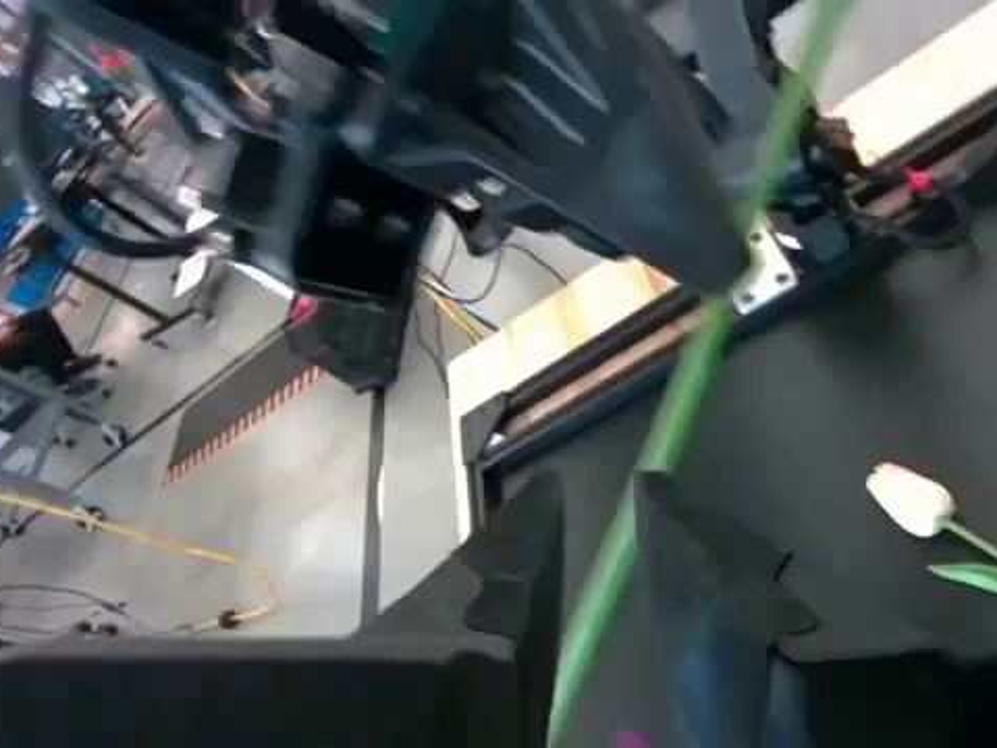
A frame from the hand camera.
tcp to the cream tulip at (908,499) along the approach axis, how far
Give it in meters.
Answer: 0.259 meters.
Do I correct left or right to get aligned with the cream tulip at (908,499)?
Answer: Right.
